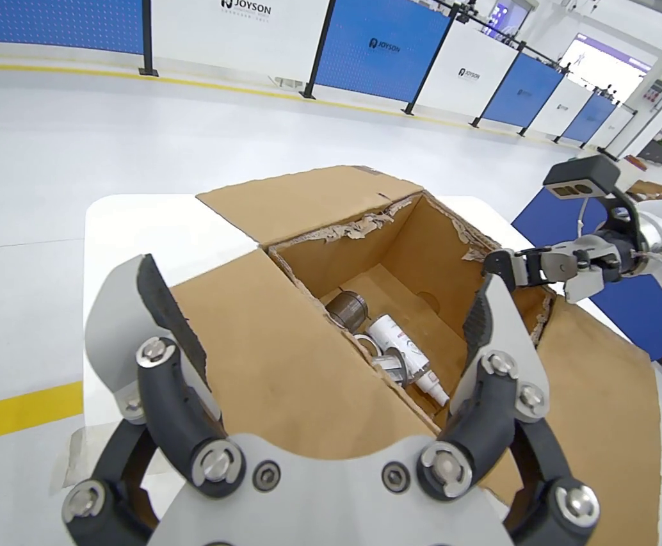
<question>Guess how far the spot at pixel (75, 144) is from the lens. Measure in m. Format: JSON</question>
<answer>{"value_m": 1.51}</answer>
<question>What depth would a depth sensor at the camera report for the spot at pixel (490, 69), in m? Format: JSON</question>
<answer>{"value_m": 3.79}</answer>
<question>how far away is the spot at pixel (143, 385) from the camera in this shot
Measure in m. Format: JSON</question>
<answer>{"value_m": 0.07}</answer>
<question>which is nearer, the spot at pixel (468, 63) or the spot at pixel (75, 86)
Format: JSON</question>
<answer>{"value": "spot at pixel (75, 86)"}</answer>
